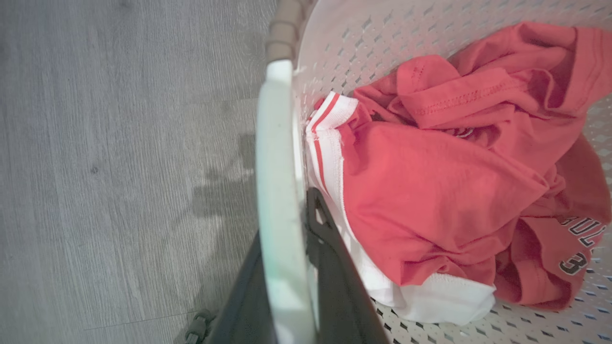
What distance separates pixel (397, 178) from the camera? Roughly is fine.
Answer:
It's roughly 16 cm from the lens.
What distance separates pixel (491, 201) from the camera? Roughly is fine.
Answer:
It's roughly 15 cm from the lens.
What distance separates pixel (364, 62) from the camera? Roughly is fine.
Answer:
It's roughly 15 cm from the lens.
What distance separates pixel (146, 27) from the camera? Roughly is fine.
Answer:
It's roughly 34 cm from the lens.
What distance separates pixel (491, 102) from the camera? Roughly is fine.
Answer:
It's roughly 15 cm from the lens.
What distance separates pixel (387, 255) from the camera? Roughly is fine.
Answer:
It's roughly 16 cm from the lens.
